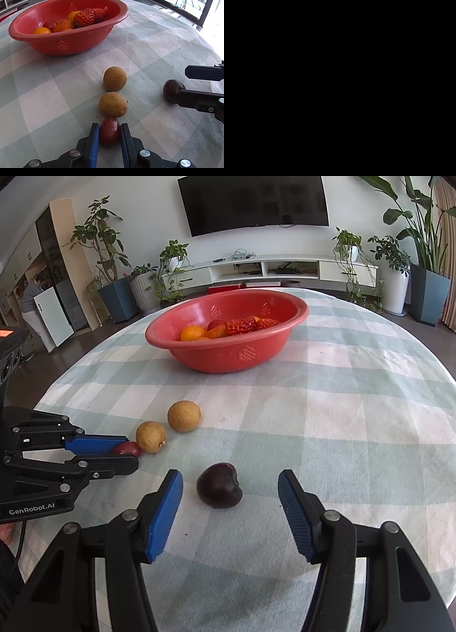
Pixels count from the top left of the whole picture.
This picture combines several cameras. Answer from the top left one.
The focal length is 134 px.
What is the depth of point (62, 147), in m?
0.117
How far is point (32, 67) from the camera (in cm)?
17.3
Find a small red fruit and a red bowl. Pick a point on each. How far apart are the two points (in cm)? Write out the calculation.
Small red fruit: pixel (109, 131), depth ≈ 11.5 cm
Red bowl: pixel (68, 42), depth ≈ 14.7 cm
Gap in the image plane ≈ 10.8 cm
Depth gap = 14.7 - 11.5 = 3.2 cm
Total distance = sqrt(gap in the image plane^2 + depth gap^2) = sqrt(10.8^2 + 3.2^2) = 11.3 cm
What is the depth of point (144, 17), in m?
0.292
